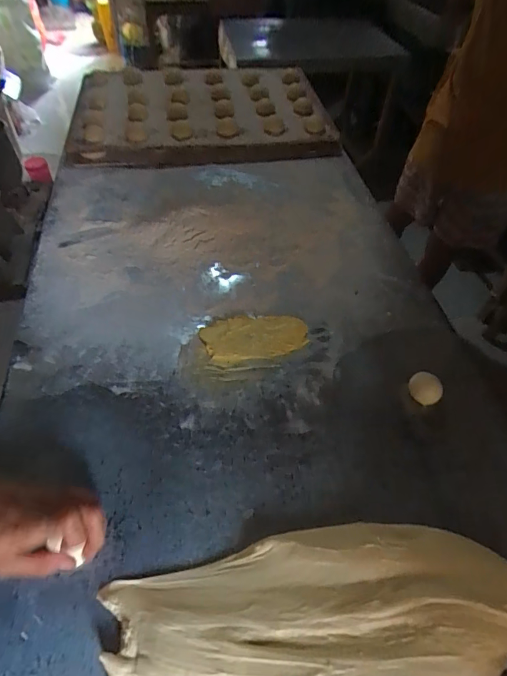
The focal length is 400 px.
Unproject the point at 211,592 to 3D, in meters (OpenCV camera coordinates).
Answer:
(-0.039, 0.238, 0.377)

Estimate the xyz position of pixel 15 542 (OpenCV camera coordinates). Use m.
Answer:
(-0.210, 0.180, 0.355)

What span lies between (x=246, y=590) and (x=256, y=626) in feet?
0.10

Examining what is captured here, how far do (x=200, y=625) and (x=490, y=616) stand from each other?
0.26 m

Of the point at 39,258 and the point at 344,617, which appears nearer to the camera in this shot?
the point at 344,617

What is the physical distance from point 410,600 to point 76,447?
37.6cm

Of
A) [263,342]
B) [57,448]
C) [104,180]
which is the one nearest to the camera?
[57,448]

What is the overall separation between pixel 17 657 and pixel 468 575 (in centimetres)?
41.0

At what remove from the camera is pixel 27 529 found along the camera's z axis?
1.157ft

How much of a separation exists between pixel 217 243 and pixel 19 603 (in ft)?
1.85

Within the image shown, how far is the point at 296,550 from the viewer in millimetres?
393

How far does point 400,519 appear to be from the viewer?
16.98 inches

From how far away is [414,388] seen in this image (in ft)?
1.73

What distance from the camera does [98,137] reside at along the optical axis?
986 mm

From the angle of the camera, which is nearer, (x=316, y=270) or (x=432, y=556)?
(x=432, y=556)

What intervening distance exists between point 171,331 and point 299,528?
0.31m

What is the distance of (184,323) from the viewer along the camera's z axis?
0.59 metres

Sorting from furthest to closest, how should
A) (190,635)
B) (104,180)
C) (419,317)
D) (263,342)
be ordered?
(104,180)
(419,317)
(263,342)
(190,635)

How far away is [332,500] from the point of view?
1.457ft

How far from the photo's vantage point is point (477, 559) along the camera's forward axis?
1.290ft

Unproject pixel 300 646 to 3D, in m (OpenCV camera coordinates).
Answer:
(0.041, 0.268, 0.350)

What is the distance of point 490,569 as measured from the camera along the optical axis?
15.13 inches

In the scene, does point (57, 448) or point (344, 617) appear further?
point (57, 448)
